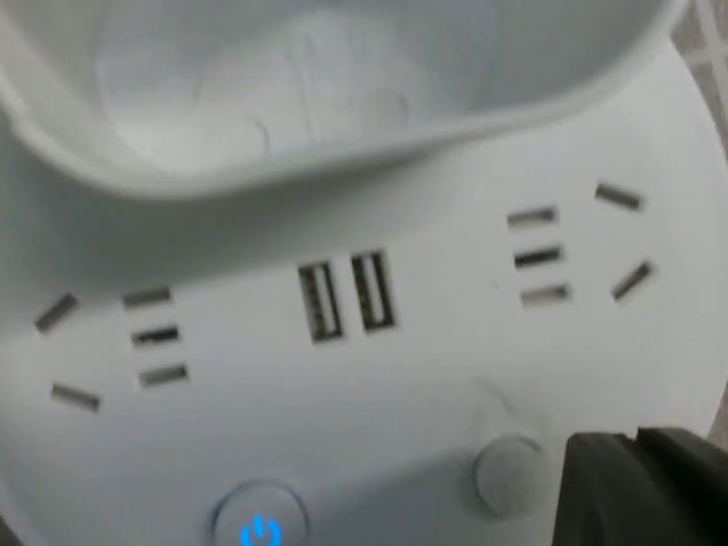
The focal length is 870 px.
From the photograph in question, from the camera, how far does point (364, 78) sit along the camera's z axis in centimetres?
13.7

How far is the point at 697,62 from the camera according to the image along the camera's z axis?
0.545 ft

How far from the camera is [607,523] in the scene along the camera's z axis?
0.10 metres

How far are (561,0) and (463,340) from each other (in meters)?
0.05

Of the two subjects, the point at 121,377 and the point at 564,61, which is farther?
the point at 121,377

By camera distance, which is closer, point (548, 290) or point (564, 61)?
point (564, 61)

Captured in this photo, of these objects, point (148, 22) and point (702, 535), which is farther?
point (148, 22)

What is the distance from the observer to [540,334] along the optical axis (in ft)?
0.47

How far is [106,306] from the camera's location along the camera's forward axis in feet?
0.44

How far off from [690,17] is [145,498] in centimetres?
12.9

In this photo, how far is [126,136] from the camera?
0.13m

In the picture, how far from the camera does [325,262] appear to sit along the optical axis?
13.8 cm

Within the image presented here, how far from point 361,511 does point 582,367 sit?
0.04m

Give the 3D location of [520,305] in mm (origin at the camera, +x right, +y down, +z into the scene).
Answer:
(25, 5, 142)

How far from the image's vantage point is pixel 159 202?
0.13 m

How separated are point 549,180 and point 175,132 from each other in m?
0.06

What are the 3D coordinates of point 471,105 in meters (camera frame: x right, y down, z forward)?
(0.017, -0.026, 0.139)
